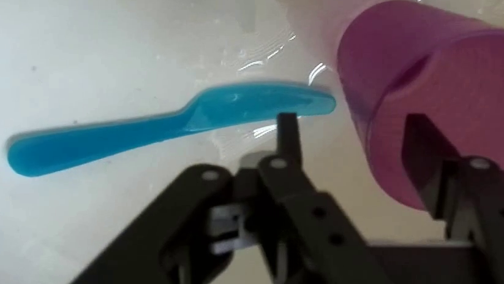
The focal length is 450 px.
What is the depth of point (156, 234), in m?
0.096
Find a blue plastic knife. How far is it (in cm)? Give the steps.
Pixel: (166, 124)
Edge pixels: (7, 157), (322, 89)
Size in the image = √((322 - 7)² + (157 - 89)²) = 322 px
Real size ≈ 16.9 cm
Depth = focal length · real size / size in the image = 450 · 16.9 / 322 = 23.6 cm
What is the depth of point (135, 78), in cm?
22.8
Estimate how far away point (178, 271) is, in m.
0.094
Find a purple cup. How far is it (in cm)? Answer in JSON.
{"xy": [455, 81], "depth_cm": 22.3}
